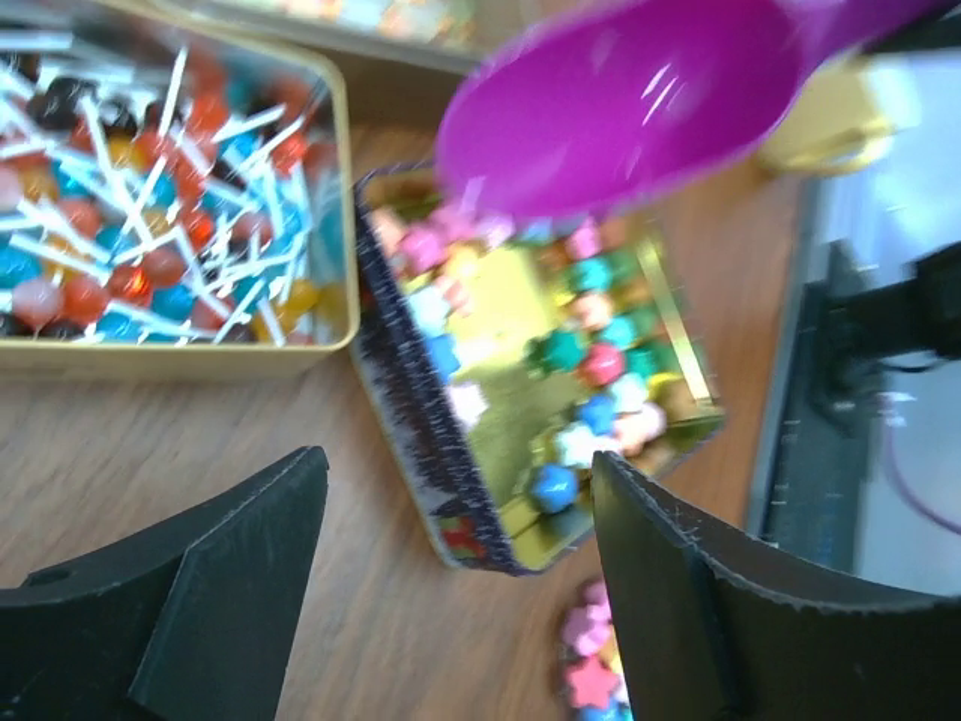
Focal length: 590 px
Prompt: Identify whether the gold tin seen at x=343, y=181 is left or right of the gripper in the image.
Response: I'd say left.

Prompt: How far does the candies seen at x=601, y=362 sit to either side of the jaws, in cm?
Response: About 7.2 centimetres right.

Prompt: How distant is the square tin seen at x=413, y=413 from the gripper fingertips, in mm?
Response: The fingertips are 93 millimetres from the square tin seen at x=413, y=413.

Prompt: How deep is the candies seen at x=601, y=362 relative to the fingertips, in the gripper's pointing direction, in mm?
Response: Something like 141 millimetres.

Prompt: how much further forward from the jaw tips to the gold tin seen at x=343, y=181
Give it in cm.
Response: Around 11.8 centimetres to go.

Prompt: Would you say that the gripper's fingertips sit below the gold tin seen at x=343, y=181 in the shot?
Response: Yes.

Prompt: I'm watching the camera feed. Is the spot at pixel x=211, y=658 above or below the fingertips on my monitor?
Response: In the photo, the spot at pixel x=211, y=658 is below the fingertips.

